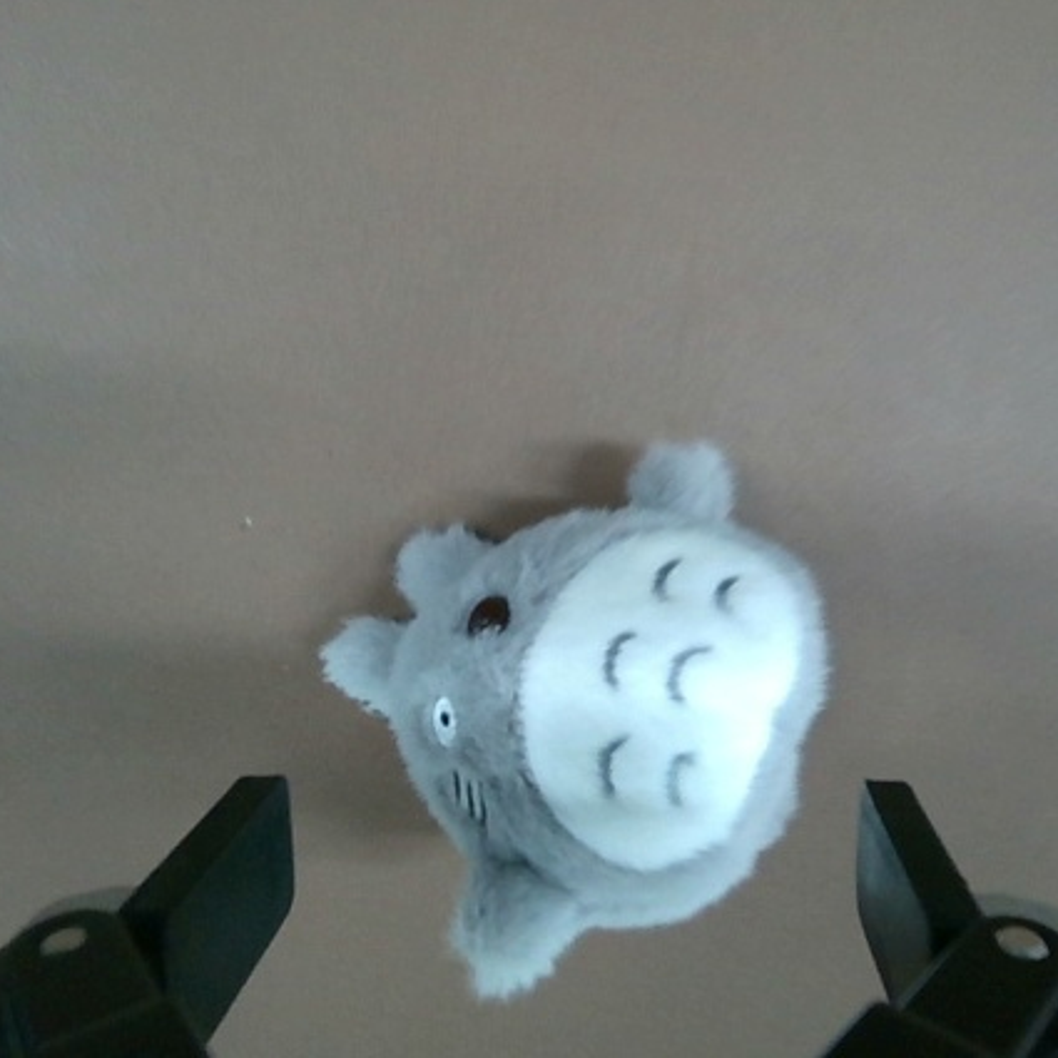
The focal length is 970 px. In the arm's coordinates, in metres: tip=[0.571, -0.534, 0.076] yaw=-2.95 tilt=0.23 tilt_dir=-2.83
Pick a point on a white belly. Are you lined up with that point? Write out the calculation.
White belly: pixel (616, 698)
Going straight down, the gripper lands at: (565, 813)
Error right in the picture ≈ 0.009 m
Error up in the picture ≈ 0.021 m
Picture right, in the arm's axes = (cos(yaw), sin(yaw)) = (cos(-2.95), sin(-2.95)) = (-0.982, -0.190)
Picture up, in the arm's axes = (-sin(yaw), cos(yaw)) = (0.190, -0.982)
Move = error right × picture right + error up × picture up = 0.009 × (-0.982, -0.190) + 0.021 × (0.190, -0.982) = (-0.005, -0.022) m
New position = tip + move = (0.571, -0.534) + (-0.005, -0.022) = (0.566, -0.556) m
Distance to move = √((-0.005)² + (-0.022)²) = 0.023 m
Lined up (within 0.02 m)? 0.023 ≥ 0.02, so no
